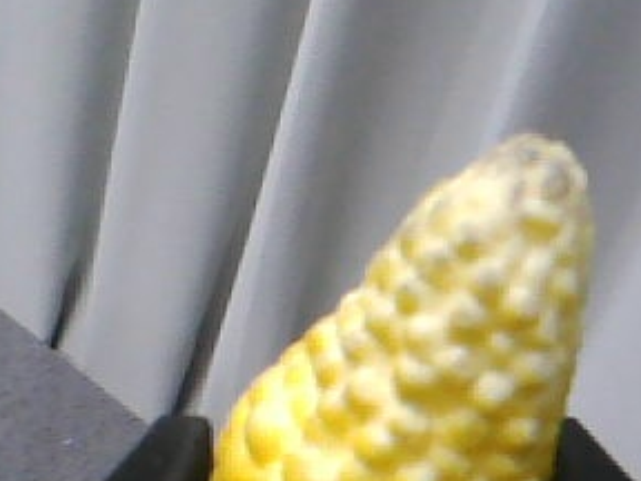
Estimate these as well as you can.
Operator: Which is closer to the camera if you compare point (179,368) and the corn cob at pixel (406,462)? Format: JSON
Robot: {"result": "corn cob at pixel (406,462)"}
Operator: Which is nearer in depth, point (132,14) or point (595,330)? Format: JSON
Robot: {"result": "point (595,330)"}
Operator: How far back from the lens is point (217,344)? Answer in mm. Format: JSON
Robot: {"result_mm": 781}
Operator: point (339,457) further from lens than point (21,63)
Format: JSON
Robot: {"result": false}
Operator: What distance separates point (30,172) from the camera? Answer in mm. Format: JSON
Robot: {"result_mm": 828}
